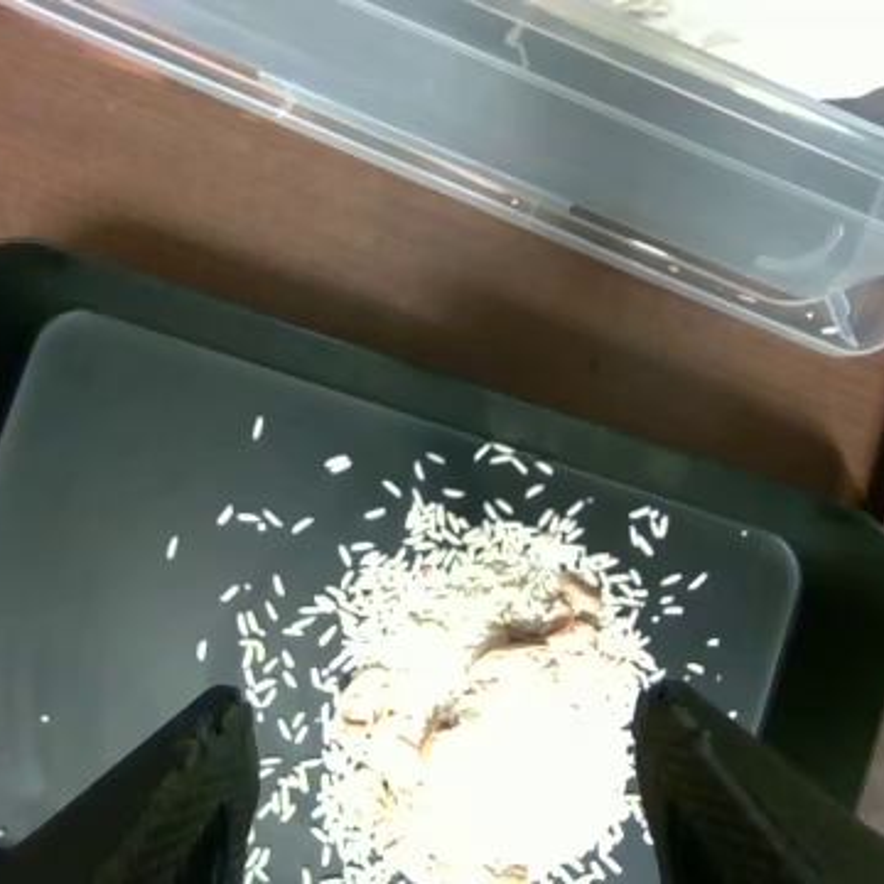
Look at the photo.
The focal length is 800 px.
distance from fingertips to the black tray at (84, 372) ... 7.4 in
